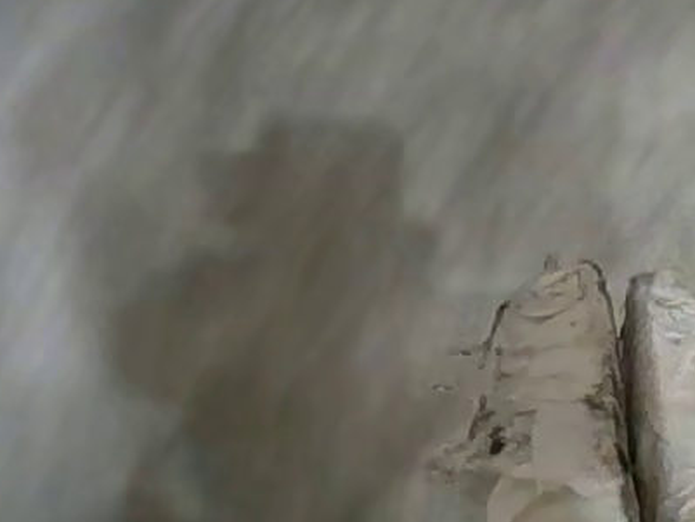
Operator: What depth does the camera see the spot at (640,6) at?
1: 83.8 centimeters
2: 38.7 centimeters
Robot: 2: 38.7 centimeters
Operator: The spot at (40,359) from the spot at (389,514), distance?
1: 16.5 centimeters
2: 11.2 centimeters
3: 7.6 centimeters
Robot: 1: 16.5 centimeters
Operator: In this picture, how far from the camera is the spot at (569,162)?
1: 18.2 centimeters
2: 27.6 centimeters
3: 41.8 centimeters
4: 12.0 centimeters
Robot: 3: 41.8 centimeters
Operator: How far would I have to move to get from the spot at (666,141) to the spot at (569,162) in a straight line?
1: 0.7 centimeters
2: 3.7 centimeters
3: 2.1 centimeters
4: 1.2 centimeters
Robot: 2: 3.7 centimeters
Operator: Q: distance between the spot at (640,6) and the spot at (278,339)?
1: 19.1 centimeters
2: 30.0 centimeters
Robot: 1: 19.1 centimeters
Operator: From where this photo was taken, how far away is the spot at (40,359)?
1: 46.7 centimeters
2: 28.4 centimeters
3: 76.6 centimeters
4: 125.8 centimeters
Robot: 1: 46.7 centimeters
